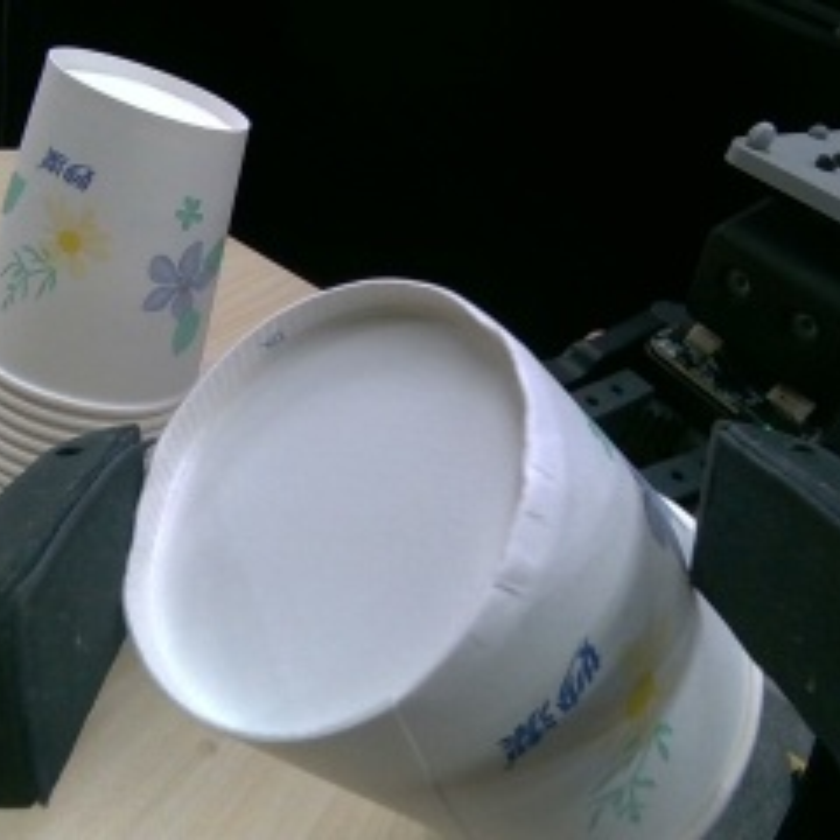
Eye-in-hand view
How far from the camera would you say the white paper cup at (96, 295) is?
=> 197 mm.
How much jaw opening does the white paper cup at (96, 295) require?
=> 56 mm.
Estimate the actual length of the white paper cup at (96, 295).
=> 99 mm.
